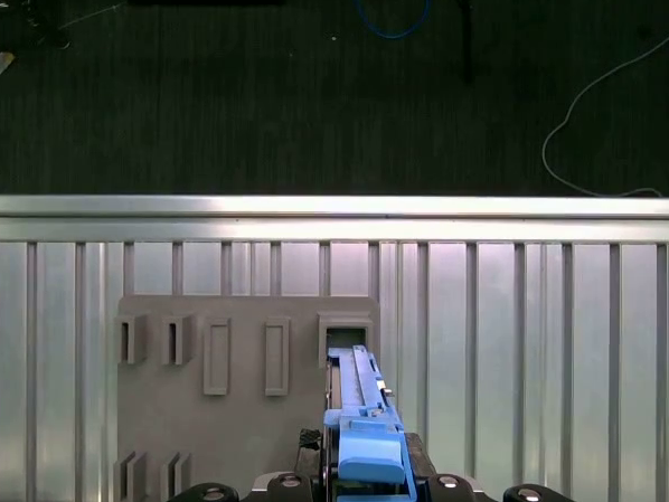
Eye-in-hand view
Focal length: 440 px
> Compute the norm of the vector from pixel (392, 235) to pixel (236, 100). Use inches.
About 37.8 in, straight-line.
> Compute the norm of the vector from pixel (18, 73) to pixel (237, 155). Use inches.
About 24.5 in, straight-line.
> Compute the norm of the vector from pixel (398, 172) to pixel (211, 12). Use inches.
About 25.9 in, straight-line.
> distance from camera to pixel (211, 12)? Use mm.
Around 1184 mm.
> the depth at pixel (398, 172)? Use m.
Roughly 1.193 m from the viewpoint.
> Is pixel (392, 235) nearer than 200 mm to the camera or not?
no
